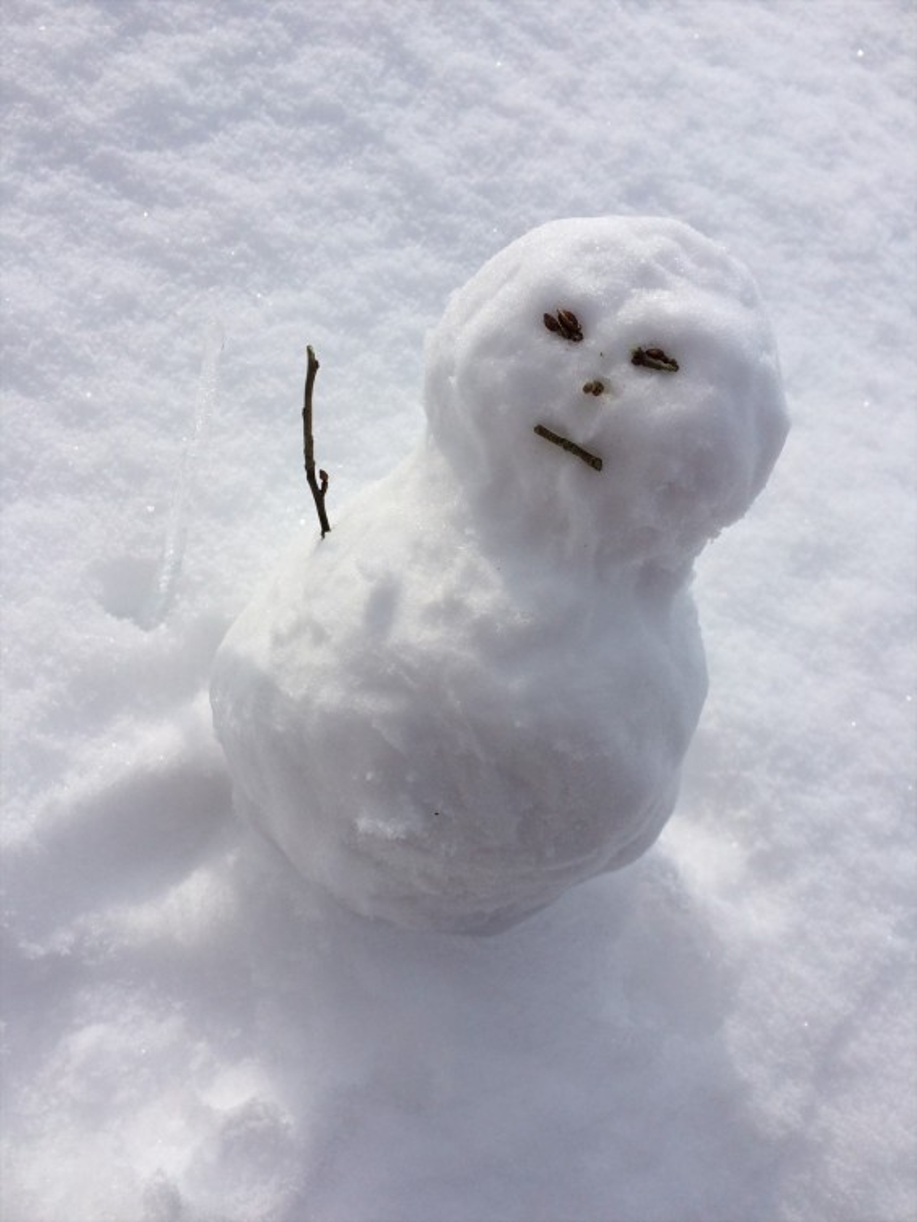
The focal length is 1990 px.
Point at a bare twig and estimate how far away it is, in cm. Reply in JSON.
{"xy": [312, 445], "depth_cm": 74.9}
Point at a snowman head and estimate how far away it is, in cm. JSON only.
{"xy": [607, 390], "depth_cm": 69.2}
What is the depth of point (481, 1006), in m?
0.859
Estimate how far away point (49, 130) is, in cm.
96.2
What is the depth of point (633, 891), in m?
0.890
